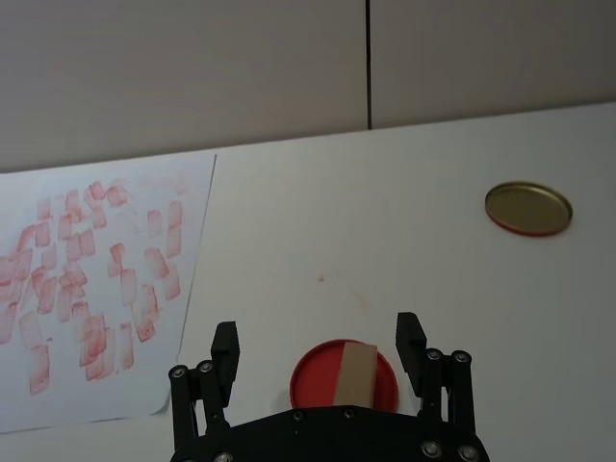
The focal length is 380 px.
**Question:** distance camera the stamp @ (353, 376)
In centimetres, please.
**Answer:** Depth: 21.2 cm.

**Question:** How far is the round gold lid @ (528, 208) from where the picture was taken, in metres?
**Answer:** Close to 0.321 m.

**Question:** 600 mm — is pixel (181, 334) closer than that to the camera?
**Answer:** Yep

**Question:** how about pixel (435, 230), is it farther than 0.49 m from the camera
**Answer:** Nope

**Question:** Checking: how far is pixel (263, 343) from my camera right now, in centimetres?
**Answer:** About 26.5 cm.

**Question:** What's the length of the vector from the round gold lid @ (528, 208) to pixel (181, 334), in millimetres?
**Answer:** About 301 mm apart.

